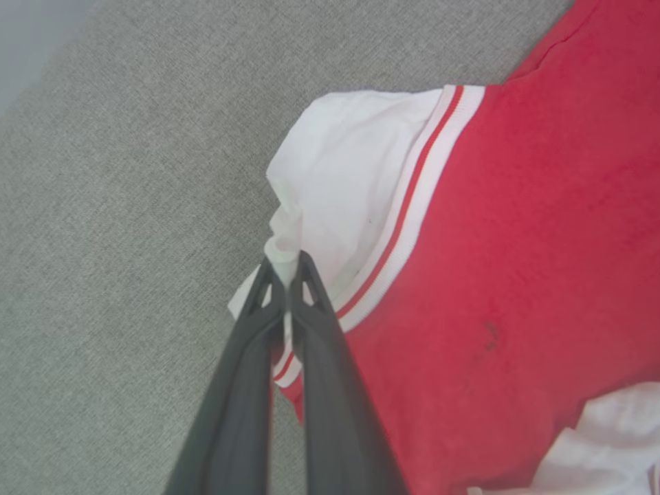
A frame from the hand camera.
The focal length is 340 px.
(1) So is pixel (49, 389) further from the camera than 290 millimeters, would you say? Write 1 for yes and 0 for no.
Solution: 0
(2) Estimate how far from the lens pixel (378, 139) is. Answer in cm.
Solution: 16.2 centimeters
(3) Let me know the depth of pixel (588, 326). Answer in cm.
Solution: 17.1 centimeters
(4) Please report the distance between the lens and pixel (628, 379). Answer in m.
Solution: 0.173 meters
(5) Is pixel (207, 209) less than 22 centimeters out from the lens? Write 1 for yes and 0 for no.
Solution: 1
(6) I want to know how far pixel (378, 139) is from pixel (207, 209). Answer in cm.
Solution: 9.1 centimeters
